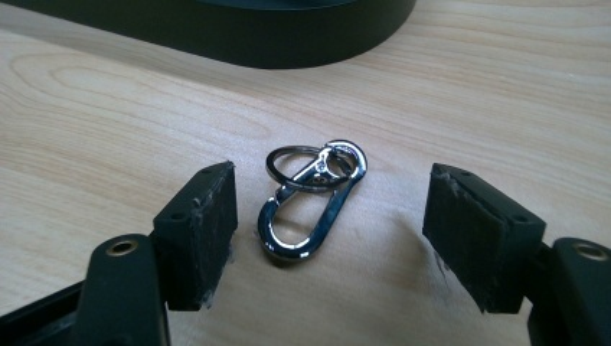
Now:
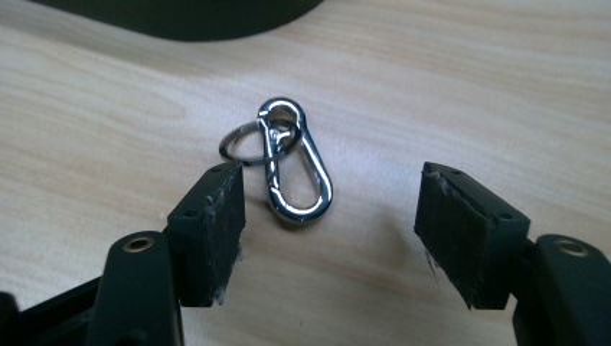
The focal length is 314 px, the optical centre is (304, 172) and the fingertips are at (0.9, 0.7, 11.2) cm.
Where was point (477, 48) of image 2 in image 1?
[548, 75]
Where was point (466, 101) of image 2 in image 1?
[546, 124]
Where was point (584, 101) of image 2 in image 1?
out of view
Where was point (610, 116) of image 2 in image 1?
out of view
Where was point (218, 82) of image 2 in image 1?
[302, 106]
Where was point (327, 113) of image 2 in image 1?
[405, 133]
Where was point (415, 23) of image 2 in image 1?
[484, 53]
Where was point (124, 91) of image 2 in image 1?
[212, 113]
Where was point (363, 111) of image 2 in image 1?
[446, 133]
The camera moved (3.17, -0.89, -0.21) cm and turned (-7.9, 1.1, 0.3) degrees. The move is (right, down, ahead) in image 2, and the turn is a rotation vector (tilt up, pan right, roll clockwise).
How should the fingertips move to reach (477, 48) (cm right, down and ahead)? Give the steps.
In image 1: (548, 75)
Lens distortion: small
With the camera's turn undone = (548, 75) rotated by (7.9, -1.1, -0.3) degrees = (551, 26)
Shift in x = 551 - 477 = 74 px
Pixels from centre = 551 - 304 = 247 px
Depth = (focal length · move right - pixels from centre · move ahead) / shift = (314 · 3.17 - 247 · (-0.21)) / 74 = (995.38 - (-51.87)) / 74 = 1047.25 / 74 = 14.2 cm
Right of the camera = (x - centre x) · depth / focal length = (477 - 304) · 14.2 / 314 = 7.8 cm
Down from the camera = (y - centre y) · depth / focal length = (48 - 172) · 14.2 / 314 = -5.6 cm
From the fingertips = (right, down, depth) - fingertips = (7.8, -5.6, 14.2) - (0.9, 0.7, 11.2) = (6.9, -6.3, 3.0) cm
If I closed now, would that point be between the fingertips? no
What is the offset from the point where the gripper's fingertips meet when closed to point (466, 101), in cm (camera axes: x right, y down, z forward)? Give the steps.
In image 1: (546, 124)
Lens distortion: small
With the camera's turn undone = (546, 124) rotated by (7.9, -1.1, -0.3) degrees = (544, 78)
Shift in x = 544 - 466 = 78 px
Pixels from centre = 544 - 304 = 240 px
Depth = (focal length · move right - pixels from centre · move ahead) / shift = (314 · 3.17 - 240 · (-0.21)) / 78 = (995.38 - (-50.4)) / 78 = 1045.78 / 78 = 13.4 cm
Right of the camera = (x - centre x) · depth / focal length = (466 - 304) · 13.4 / 314 = 6.9 cm
Down from the camera = (y - centre y) · depth / focal length = (101 - 172) · 13.4 / 314 = -3.0 cm
From the fingertips = (right, down, depth) - fingertips = (6.9, -3.0, 13.4) - (0.9, 0.7, 11.2) = (6.0, -3.7, 2.2) cm
If I closed now, would that point be between the fingertips? no
